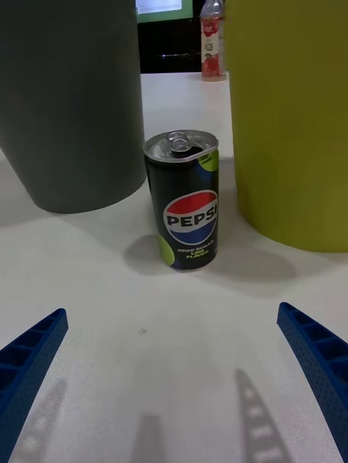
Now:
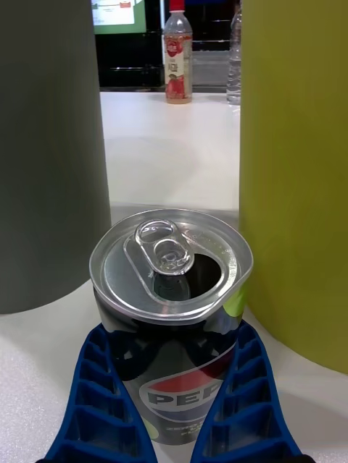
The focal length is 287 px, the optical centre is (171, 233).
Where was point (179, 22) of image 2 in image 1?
[215, 4]
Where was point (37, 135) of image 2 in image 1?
[97, 81]
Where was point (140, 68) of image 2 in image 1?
[185, 54]
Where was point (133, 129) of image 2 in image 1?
[169, 101]
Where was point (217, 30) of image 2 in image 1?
hidden
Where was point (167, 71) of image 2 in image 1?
[203, 50]
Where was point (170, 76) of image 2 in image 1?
[206, 55]
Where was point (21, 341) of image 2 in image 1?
[80, 225]
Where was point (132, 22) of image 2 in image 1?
[179, 7]
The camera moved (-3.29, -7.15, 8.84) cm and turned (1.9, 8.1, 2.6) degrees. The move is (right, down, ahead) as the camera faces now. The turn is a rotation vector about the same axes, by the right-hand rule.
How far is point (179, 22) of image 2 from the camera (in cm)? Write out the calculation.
Same point in image 1: (215, 4)
Lens distortion: too large to triangulate
Depth ≈ 60.7 cm
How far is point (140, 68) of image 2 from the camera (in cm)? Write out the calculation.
Same point in image 1: (185, 54)
Lens distortion: too large to triangulate
Depth ≈ 335.2 cm
